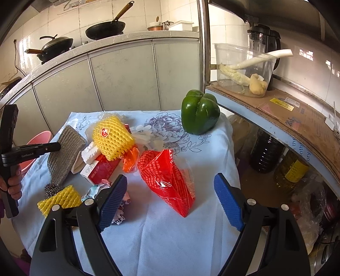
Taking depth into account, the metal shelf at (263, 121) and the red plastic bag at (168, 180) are 11.9 in apart.
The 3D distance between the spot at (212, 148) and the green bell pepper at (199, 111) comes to 2.9 in.
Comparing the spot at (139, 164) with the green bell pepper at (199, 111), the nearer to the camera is the spot at (139, 164).
